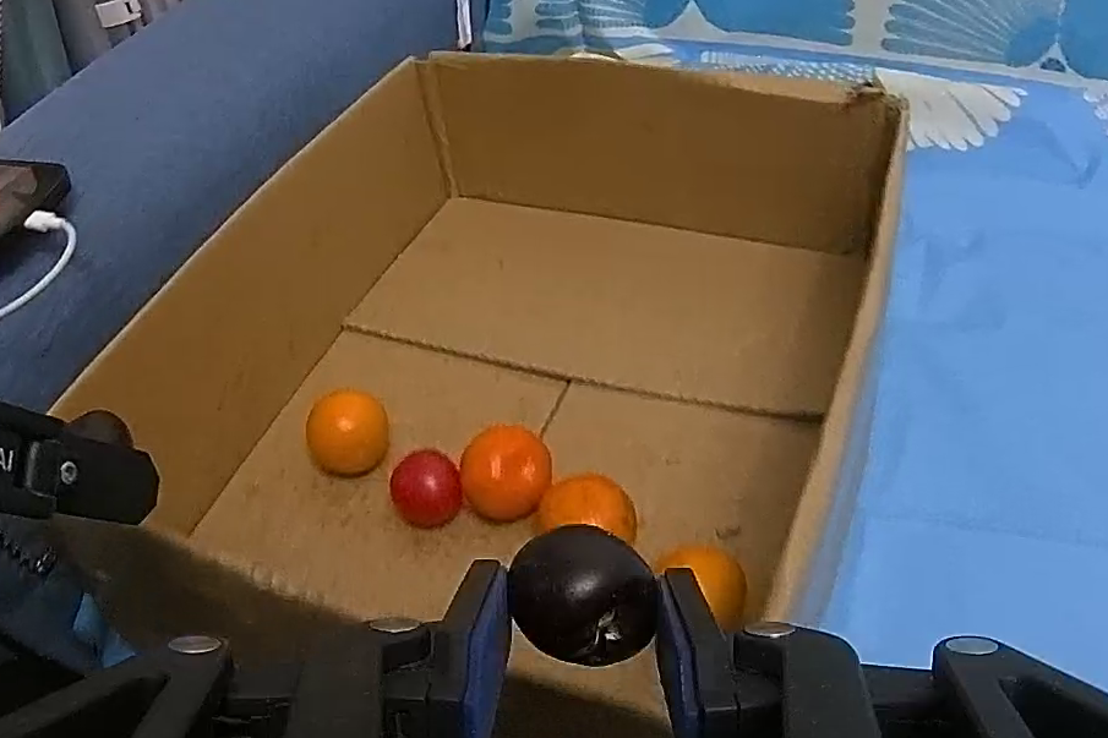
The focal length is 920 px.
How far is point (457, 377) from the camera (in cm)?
46.2
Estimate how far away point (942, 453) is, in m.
0.424
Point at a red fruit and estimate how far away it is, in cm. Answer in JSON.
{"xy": [426, 491], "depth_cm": 37.9}
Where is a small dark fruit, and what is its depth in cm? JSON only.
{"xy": [583, 595], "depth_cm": 13.2}
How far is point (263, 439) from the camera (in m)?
0.440
